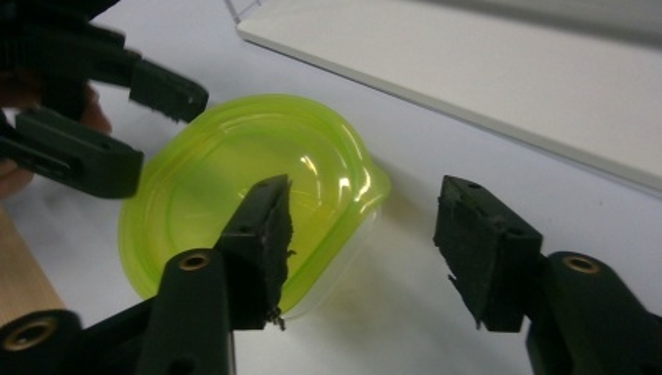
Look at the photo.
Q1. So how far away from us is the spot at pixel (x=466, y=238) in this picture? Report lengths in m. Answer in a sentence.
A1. It's roughly 0.09 meters from the lens.

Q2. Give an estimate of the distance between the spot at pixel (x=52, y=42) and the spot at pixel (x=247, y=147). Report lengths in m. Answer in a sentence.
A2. They're about 0.10 meters apart.

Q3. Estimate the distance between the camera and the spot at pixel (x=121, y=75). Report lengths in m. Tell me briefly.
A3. Depth: 0.18 meters.

